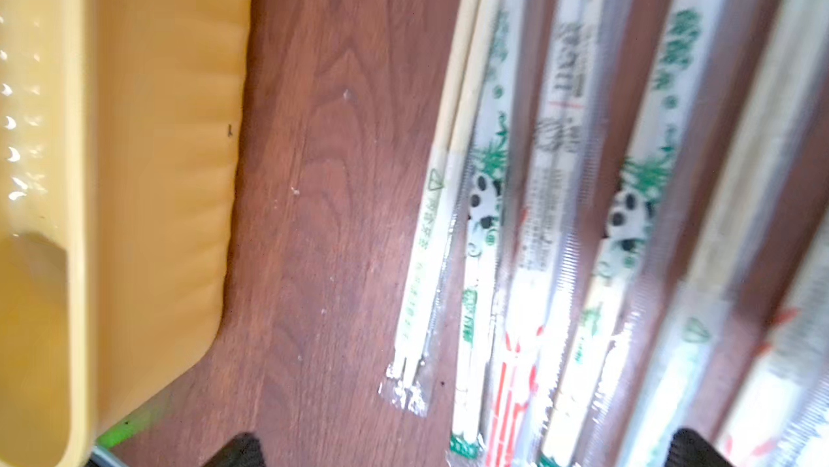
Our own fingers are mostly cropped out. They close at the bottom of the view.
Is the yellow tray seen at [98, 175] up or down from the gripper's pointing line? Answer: up
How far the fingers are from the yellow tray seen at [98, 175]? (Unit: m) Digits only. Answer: 0.125
